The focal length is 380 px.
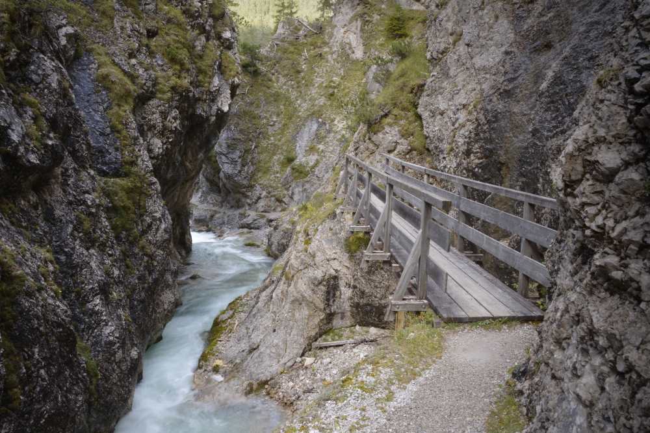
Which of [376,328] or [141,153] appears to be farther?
[141,153]

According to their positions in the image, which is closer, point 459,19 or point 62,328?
point 62,328

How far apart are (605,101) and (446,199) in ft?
6.41

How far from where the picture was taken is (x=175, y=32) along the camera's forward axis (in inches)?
612

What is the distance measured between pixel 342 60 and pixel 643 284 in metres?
41.0

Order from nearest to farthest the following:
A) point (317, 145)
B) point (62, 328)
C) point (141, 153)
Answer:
point (62, 328) → point (141, 153) → point (317, 145)

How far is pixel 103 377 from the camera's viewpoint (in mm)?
7645

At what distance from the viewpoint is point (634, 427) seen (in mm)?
2357

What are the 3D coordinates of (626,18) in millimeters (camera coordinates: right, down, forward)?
(2484, -1631, 3150)

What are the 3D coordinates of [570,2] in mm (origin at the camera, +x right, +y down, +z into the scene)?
(5242, -4582, 8180)

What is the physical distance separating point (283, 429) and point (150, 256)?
22.6ft

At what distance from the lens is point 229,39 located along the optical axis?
19.4 metres

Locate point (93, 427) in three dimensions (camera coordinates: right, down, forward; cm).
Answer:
(-442, 404, 733)

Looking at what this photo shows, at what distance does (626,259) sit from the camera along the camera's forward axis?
2.71 m

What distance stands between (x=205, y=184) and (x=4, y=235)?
3809cm

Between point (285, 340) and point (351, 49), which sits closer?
point (285, 340)

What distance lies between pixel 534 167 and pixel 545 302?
3369 millimetres

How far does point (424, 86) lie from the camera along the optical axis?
15438mm

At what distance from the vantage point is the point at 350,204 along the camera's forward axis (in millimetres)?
11898

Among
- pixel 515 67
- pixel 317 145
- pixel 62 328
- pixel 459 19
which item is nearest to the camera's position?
pixel 62 328

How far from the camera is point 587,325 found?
3.00 m

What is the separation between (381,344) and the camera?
7.23m

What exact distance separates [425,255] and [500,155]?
189 inches
